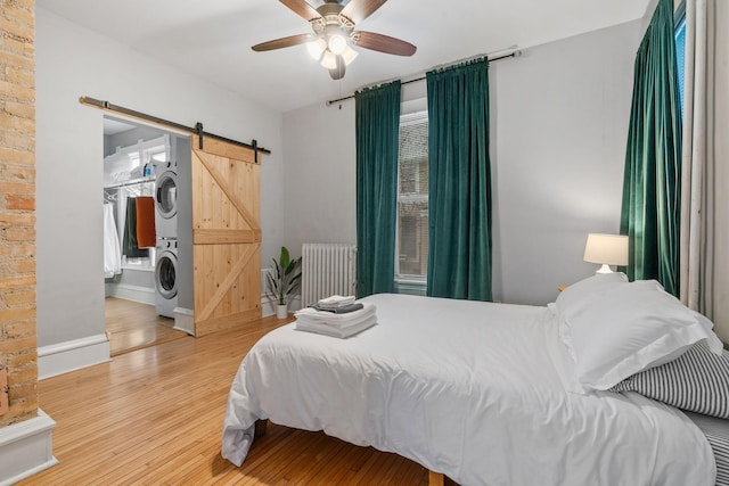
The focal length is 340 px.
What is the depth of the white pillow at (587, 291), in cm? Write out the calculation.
Edges: (554, 306), (622, 272)
Real size ≈ 40.2 cm
Size in pixels = √((622 − 554)² + (306 − 272)²) = 76 px
Depth = focal length × real size / size in pixels = 340 × 40.2 / 76 = 179.8 cm
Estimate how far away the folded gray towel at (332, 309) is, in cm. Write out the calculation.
Edges: (308, 307), (363, 306)
Real size ≈ 28.1 cm
Size in pixels = √((363 − 308)² + (307 − 306)²) = 55 px
Depth = focal length × real size / size in pixels = 340 × 28.1 / 55 = 173.7 cm
